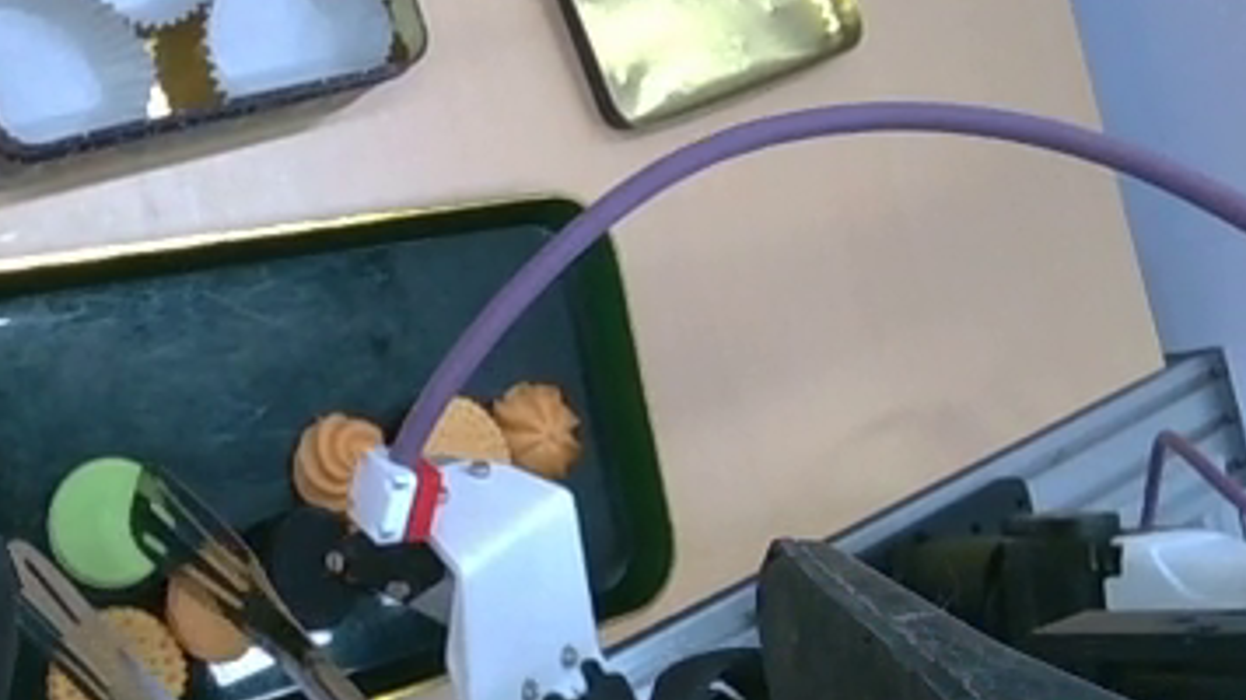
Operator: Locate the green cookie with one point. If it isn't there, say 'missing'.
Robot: (106, 512)
